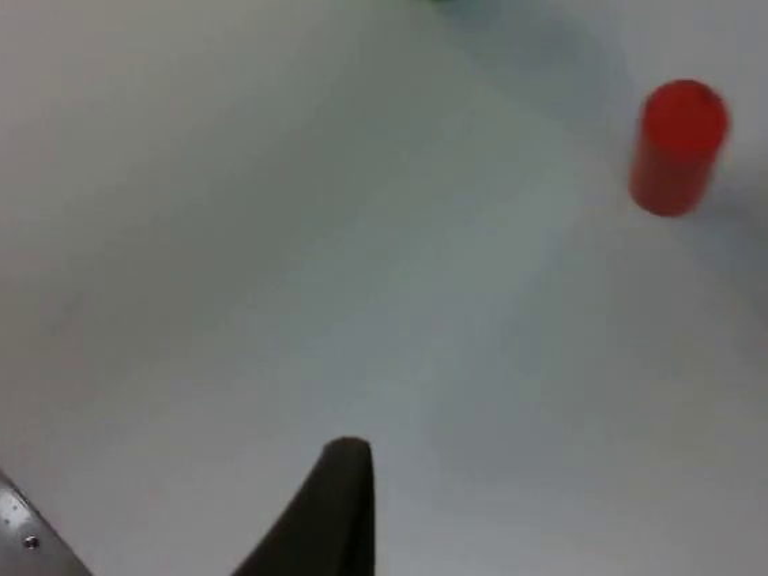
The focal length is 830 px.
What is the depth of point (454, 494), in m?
0.32
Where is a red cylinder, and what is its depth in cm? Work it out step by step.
Location: (684, 120)
Endpoints: (637, 133), (714, 162)
Span in pixels = √((714 − 637)² + (162 − 133)²) = 82 px
Physical span ≈ 2.7 cm
Distance = focal length × physical span / span in pixels = 830 × 2.7 / 82 = 27.3 cm
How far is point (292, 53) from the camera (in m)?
0.38
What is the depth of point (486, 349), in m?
0.33
